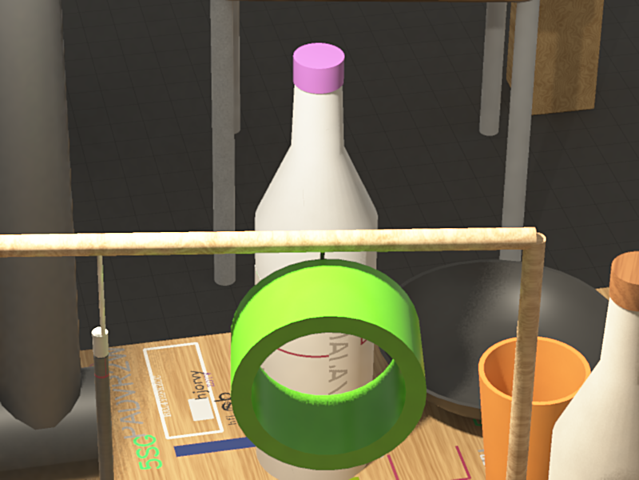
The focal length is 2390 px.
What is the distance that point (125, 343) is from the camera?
3077mm

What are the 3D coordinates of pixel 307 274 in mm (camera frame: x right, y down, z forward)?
(-6, 17, 1175)

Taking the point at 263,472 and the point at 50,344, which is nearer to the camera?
the point at 50,344

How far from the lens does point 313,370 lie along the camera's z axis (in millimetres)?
1501

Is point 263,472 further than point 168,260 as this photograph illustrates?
No

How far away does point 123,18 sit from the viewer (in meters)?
3.781

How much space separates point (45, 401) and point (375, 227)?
0.769ft

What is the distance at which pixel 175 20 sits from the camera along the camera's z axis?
3.777 meters

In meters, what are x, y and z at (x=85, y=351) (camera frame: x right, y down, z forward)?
(-0.164, 0.078, 1.673)

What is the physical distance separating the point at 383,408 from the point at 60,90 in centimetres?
25.0

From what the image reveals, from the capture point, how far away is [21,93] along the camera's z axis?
126.3cm

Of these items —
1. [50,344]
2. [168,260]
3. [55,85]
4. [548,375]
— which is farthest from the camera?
[168,260]

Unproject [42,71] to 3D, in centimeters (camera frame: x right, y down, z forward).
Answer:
(-14.6, -8.9, 126.2)

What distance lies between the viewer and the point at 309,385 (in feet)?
4.948

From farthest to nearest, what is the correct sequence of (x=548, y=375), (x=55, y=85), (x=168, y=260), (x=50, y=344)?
(x=168, y=260) → (x=548, y=375) → (x=50, y=344) → (x=55, y=85)

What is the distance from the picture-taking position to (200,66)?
12.003ft

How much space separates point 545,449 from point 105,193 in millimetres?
1937

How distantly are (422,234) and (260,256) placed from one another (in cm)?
31.5

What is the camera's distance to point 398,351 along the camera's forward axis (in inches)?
45.61

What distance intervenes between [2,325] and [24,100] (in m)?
0.155

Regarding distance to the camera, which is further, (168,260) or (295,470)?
(168,260)

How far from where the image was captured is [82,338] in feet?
10.124

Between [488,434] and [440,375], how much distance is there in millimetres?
148
